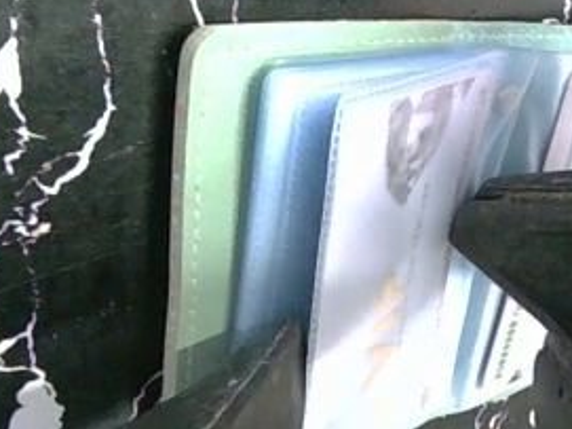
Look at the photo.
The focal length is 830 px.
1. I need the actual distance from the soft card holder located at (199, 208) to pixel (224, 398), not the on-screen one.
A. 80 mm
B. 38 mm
B. 38 mm
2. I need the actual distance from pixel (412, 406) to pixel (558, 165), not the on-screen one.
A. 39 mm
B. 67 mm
B. 67 mm
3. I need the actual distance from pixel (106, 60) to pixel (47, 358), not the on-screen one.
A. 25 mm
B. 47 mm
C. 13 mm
B. 47 mm
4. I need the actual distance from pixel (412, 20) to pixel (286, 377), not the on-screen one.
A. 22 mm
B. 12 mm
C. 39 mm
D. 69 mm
D. 69 mm
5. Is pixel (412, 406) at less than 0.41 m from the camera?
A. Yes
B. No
A. Yes
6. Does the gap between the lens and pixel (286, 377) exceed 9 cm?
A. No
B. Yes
B. Yes
